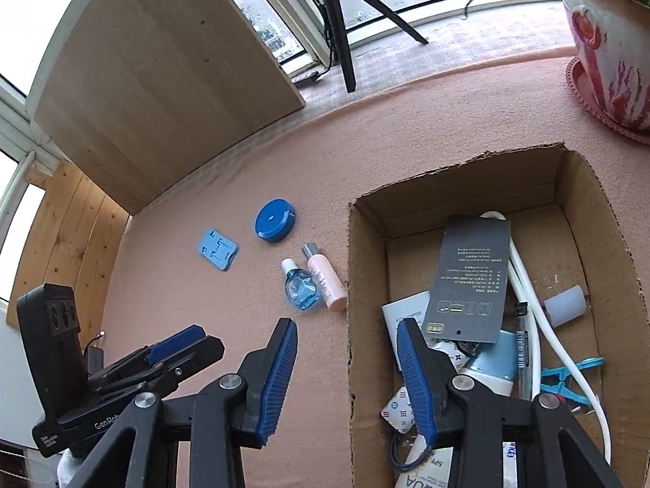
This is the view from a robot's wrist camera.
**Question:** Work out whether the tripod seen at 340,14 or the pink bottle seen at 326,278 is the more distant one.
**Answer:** tripod

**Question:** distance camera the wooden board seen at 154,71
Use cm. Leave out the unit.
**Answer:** 33.5

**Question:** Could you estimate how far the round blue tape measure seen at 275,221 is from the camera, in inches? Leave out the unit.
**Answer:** 12.3

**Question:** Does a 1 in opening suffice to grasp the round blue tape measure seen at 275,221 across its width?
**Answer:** No

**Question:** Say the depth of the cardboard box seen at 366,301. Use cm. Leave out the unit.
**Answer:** 19.3

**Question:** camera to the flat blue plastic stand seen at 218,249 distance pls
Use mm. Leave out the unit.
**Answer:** 356

